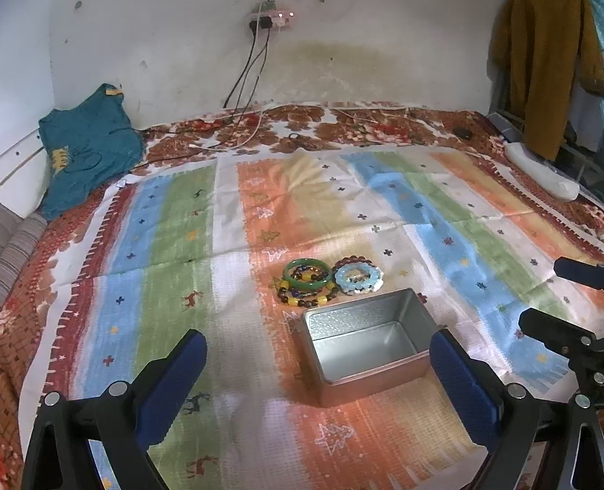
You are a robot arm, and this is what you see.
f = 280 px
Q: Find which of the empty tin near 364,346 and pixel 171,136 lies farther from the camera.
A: pixel 171,136
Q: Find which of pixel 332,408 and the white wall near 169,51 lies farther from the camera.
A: white wall near 169,51
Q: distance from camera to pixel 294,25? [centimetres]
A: 81
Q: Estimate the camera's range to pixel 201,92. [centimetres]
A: 92
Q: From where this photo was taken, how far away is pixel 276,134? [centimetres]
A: 90
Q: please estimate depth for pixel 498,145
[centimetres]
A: 95
